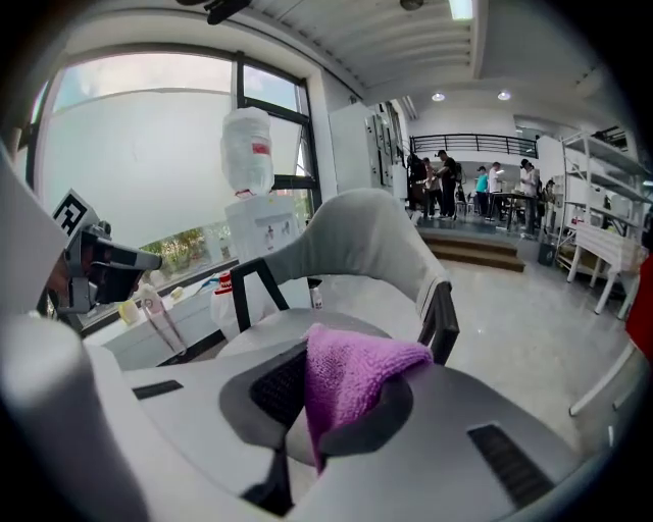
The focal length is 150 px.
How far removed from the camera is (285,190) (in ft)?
5.13

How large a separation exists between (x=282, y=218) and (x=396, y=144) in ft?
8.21

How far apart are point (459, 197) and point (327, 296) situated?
3.50 metres

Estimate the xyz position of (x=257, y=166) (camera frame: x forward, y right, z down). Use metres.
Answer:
(0.653, -0.326, -0.486)

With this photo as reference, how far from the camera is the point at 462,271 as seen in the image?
4.541ft

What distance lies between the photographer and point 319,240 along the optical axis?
516 mm

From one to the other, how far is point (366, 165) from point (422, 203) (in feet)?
6.15

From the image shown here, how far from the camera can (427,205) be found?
265.3 cm

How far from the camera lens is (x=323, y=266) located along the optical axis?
53.4cm

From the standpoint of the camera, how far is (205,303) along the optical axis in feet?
2.74

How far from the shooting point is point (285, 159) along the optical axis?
146.6 centimetres

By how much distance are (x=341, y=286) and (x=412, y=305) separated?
2.114 feet

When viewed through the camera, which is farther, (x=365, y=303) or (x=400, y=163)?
(x=400, y=163)

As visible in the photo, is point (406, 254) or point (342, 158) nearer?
point (406, 254)

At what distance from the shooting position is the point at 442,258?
1729 mm

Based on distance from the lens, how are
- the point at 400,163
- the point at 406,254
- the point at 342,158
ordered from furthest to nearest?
the point at 400,163 > the point at 342,158 > the point at 406,254

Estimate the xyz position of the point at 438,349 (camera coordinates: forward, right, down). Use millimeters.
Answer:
(145, 135, 100)

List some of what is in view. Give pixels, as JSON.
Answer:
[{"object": "purple cloth", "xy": [352, 373]}]
